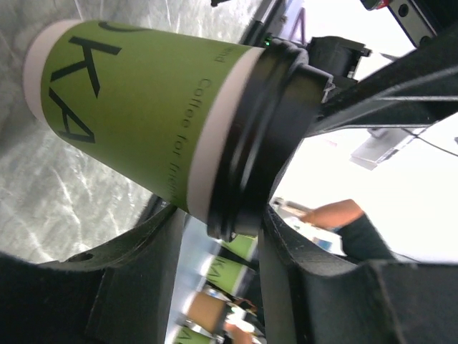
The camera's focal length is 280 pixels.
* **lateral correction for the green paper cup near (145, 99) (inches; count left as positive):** 1.0
